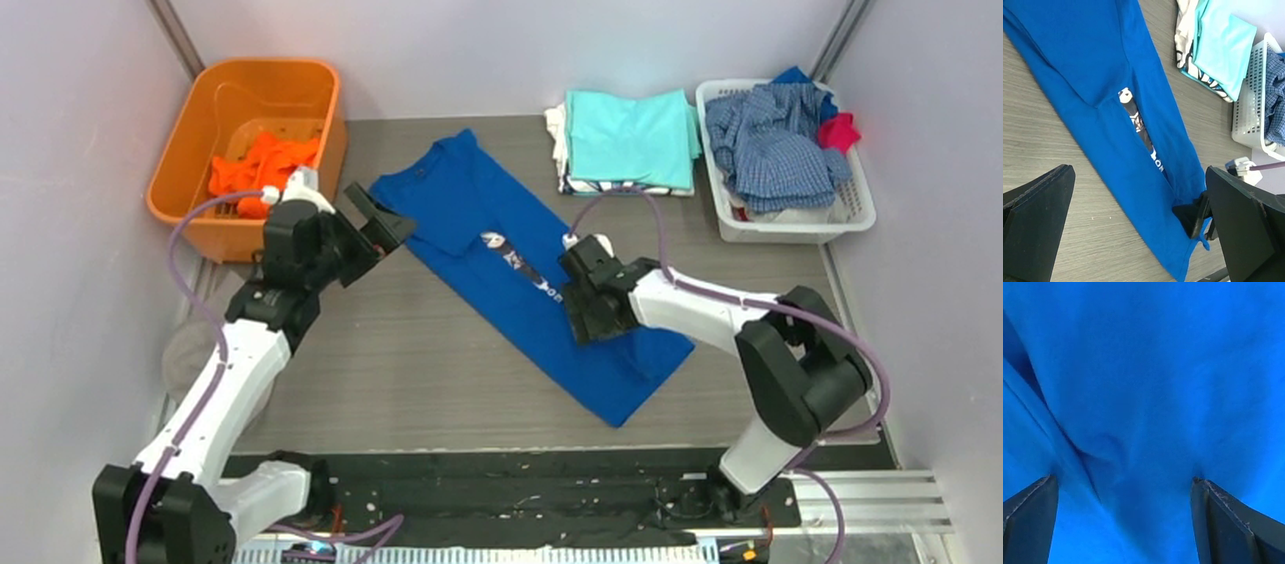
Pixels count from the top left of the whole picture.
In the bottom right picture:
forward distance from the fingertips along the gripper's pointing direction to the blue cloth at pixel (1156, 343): 3.4 cm
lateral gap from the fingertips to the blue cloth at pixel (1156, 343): right 1.2 cm
